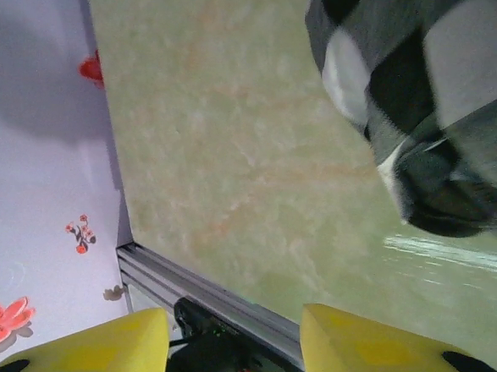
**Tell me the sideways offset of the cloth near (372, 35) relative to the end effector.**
right: 2.7 in

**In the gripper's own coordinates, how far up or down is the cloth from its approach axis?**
up: 2.9 in

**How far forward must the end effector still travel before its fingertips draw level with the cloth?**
4.2 in

